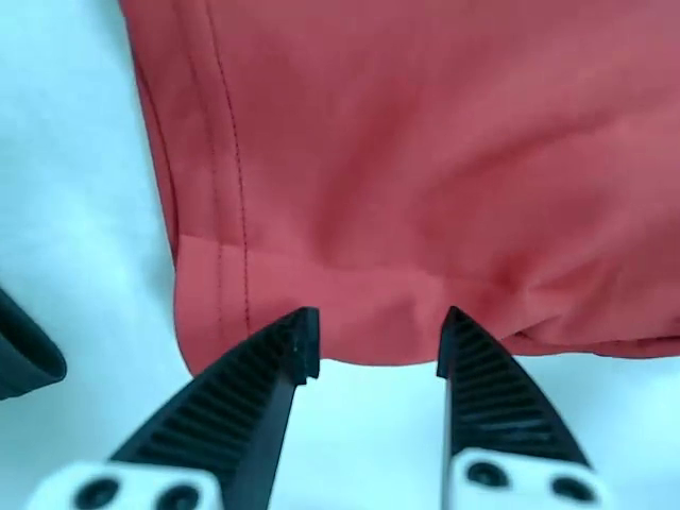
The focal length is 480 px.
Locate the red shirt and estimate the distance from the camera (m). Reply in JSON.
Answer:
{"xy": [425, 159], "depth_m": 0.142}

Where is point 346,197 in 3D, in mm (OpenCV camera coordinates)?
(2, -18, 149)

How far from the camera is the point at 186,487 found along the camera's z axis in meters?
0.073

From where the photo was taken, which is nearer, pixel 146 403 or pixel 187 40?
pixel 187 40

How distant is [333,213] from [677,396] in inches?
6.88

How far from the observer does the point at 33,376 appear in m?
0.166

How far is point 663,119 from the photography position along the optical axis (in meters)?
0.143

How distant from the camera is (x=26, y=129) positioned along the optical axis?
134 mm

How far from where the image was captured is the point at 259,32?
0.407 feet

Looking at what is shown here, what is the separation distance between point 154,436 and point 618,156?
146 millimetres

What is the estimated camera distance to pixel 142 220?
0.151 meters

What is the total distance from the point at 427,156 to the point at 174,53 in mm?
75

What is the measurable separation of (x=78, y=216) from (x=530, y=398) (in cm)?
13.6

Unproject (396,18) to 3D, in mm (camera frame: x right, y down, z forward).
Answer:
(15, -61, 124)

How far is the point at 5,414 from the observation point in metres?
0.194

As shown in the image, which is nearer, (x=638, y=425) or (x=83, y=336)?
(x=83, y=336)

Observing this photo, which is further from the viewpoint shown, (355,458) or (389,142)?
(355,458)

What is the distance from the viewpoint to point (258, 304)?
6.48 inches
